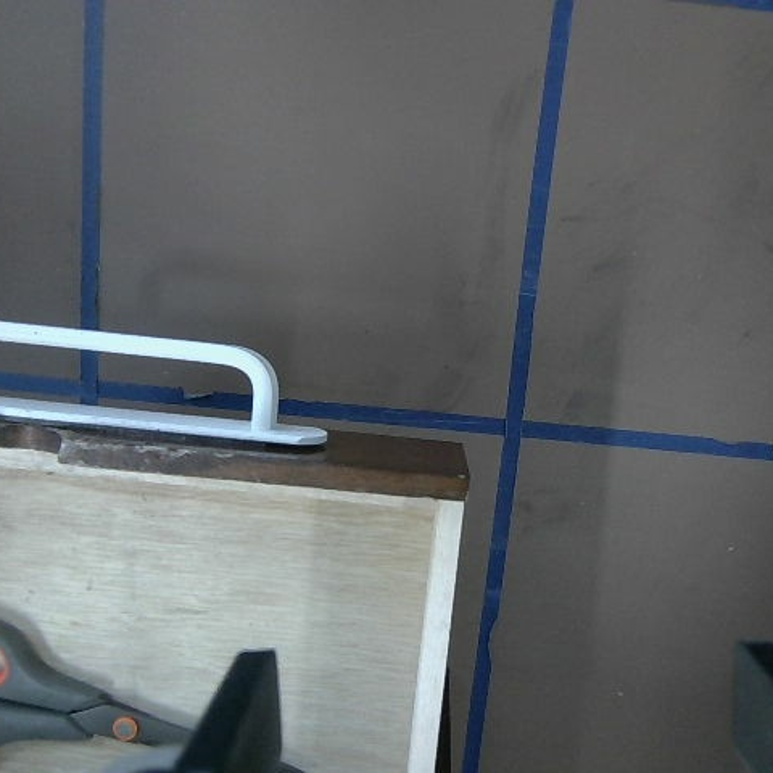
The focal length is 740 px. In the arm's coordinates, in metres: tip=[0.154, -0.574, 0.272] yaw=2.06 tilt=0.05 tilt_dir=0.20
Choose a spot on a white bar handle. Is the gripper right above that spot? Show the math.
White bar handle: pixel (240, 358)
Spot straight below the gripper: (475, 418)
Offset right in the image ≈ -0.091 m
Offset up in the image ≈ 0.053 m
Image right, in the arm's axes = (cos(yaw), sin(yaw)) = (cos(2.06), sin(2.06)) = (-0.470, 0.883)
Image up, in the arm's axes = (-sin(yaw), cos(yaw)) = (-0.883, -0.470)
Move = offset right × image right + offset up × image up = -0.091 × (-0.470, 0.883) + 0.053 × (-0.883, -0.470) = (-0.004, -0.105) m
Goal = tip + move = (0.154, -0.574) + (-0.004, -0.105) = (0.150, -0.679) m
Length of the move = √((-0.004)² + (-0.105)²) = 0.105 m
Lined up (within 0.02 m)? 0.105 ≥ 0.02, so no
